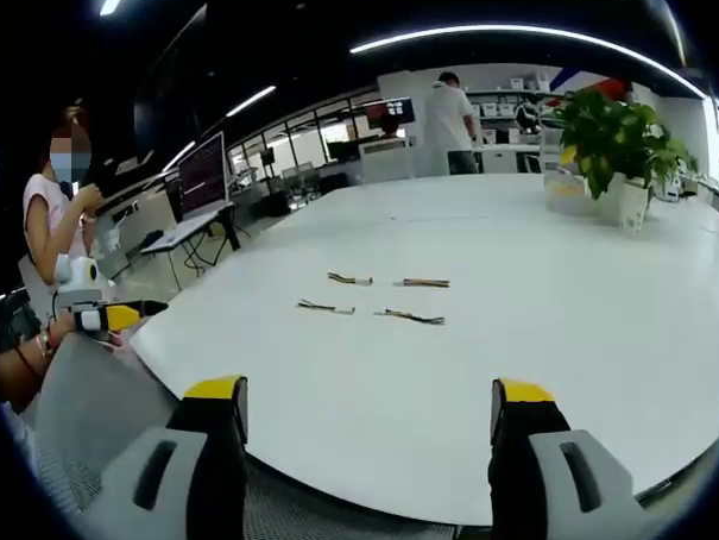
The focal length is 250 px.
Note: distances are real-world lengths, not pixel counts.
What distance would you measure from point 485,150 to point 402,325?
9.255 feet

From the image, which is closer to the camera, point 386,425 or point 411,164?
point 386,425

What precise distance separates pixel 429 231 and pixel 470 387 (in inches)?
14.89

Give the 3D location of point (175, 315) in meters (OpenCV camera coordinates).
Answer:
(-0.420, 0.103, 0.453)

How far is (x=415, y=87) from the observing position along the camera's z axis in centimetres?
446.9

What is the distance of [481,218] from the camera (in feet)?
1.708

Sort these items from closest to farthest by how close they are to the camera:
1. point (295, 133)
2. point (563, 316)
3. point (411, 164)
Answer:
point (563, 316)
point (411, 164)
point (295, 133)

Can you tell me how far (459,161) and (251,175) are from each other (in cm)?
483.4

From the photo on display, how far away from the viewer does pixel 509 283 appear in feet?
0.989

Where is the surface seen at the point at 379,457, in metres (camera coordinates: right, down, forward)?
(0.015, 0.146, 0.156)

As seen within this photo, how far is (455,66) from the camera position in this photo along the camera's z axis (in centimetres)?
379.7

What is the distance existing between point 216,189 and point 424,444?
834 mm

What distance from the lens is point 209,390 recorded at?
0.089 metres

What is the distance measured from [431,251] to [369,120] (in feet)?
10.551

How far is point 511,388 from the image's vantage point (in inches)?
3.43

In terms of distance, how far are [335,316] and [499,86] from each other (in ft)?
19.498

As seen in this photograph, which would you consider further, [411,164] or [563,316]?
[411,164]

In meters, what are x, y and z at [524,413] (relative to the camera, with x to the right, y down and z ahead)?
(0.064, 0.055, 0.070)

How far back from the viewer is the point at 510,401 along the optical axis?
80mm

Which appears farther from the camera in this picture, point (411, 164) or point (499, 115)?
point (499, 115)

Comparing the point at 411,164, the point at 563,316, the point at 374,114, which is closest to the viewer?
the point at 563,316

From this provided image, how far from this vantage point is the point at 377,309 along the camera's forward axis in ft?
1.070

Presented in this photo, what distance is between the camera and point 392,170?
1.209 meters
